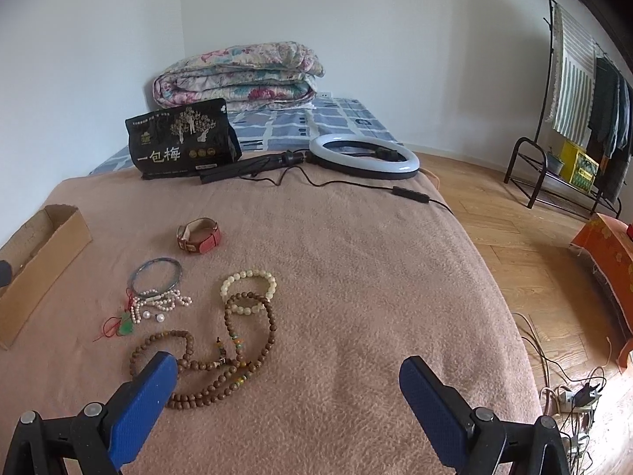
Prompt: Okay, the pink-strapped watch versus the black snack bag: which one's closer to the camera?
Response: The pink-strapped watch is closer.

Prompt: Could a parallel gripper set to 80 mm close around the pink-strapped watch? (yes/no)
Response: yes

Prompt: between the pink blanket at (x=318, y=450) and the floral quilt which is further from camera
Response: The floral quilt, by depth.

